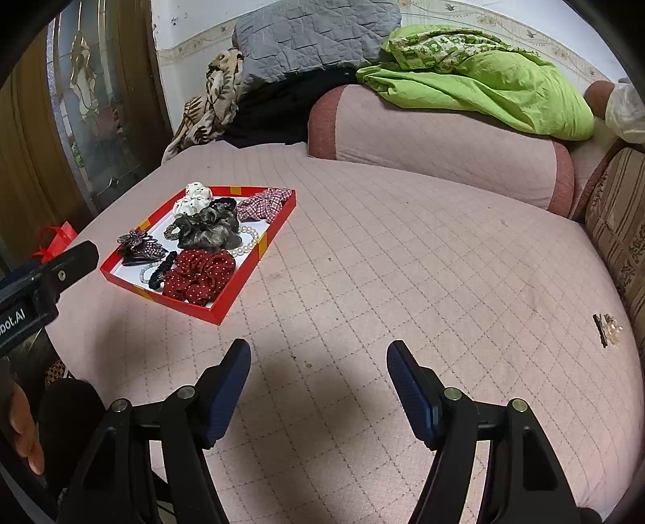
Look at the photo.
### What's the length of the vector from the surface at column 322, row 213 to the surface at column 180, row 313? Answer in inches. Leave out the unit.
10.4

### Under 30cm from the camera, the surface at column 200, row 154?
Nope

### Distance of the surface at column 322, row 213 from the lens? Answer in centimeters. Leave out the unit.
40.0

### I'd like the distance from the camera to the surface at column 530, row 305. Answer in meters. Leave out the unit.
0.247

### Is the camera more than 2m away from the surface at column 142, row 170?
Nope

